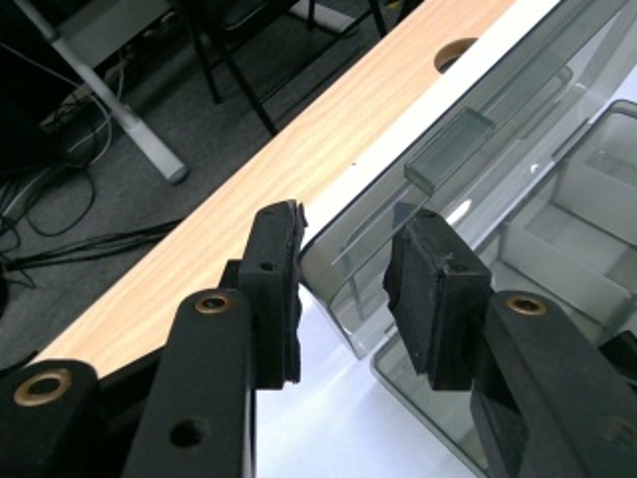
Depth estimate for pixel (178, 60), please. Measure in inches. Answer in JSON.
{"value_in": 67.2}

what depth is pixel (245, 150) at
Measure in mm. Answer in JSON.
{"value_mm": 1342}

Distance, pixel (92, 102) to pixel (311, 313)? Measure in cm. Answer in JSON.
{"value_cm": 179.2}

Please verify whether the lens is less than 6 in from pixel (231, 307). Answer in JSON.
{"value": true}

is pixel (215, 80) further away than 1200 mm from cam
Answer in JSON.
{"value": true}

